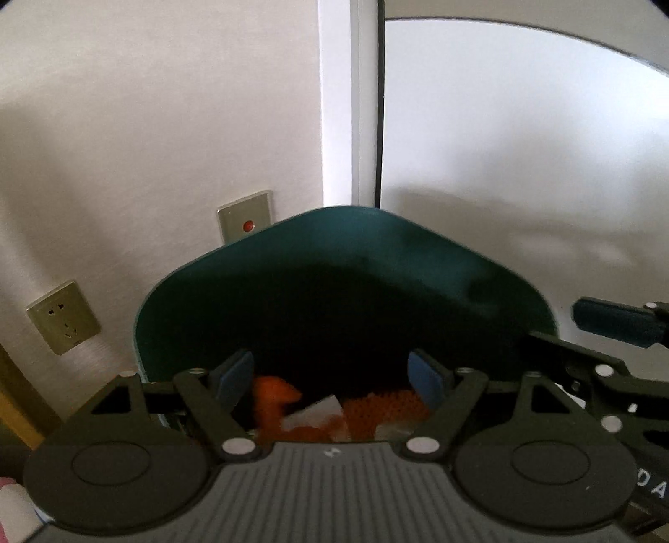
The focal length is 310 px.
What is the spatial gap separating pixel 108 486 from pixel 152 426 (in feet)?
0.074

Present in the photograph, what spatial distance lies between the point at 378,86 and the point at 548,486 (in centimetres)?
47.4

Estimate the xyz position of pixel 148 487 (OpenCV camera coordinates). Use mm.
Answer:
(-36, 42, 42)

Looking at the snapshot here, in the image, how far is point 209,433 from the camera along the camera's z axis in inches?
2.47

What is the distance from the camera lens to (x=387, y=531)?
3.8cm

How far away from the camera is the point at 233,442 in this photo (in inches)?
2.38

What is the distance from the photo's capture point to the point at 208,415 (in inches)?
2.76

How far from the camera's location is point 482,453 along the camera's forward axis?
53mm

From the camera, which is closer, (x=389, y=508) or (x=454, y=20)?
(x=389, y=508)

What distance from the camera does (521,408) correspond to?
6.7 centimetres

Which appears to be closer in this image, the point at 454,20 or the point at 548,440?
the point at 548,440

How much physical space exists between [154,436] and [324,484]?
4.1 cm

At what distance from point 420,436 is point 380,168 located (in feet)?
1.489

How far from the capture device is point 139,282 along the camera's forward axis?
34.0 cm

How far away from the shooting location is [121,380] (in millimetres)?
78

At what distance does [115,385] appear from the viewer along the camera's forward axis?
0.075 metres

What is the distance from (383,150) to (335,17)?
0.716ft

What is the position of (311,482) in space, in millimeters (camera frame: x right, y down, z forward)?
(-5, 41, 50)

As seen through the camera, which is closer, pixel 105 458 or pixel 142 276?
pixel 105 458

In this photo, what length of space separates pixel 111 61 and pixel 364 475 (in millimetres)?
374

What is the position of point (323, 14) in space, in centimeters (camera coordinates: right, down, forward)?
(-1.7, -36.5, 33.0)
